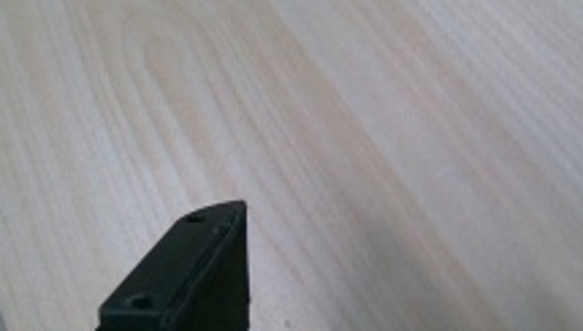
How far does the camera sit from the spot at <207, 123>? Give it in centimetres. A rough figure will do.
17cm

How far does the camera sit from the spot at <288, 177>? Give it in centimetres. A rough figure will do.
15cm

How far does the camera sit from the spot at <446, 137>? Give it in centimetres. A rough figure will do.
14cm

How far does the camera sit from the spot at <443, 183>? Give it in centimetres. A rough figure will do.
14cm

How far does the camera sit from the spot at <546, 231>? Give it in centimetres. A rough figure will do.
13cm

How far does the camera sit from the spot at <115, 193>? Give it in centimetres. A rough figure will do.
17cm

